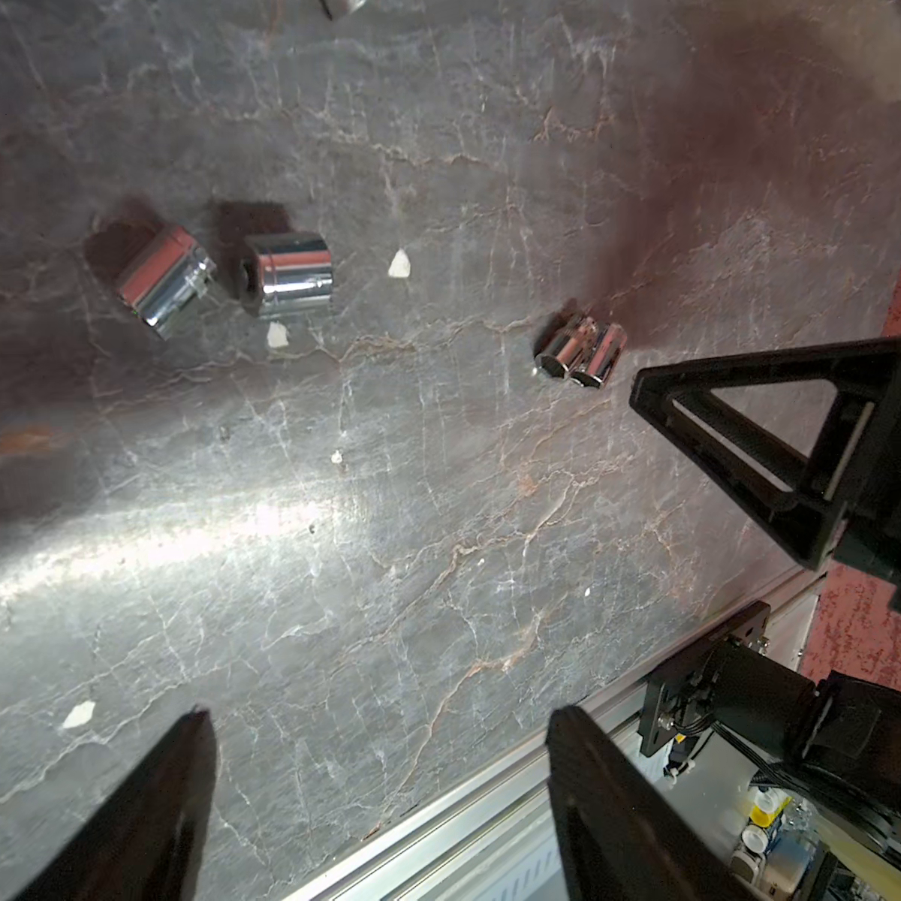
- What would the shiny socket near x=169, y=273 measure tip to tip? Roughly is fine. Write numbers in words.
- Twenty-one millimetres
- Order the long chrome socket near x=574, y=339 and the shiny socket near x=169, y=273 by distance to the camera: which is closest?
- The shiny socket
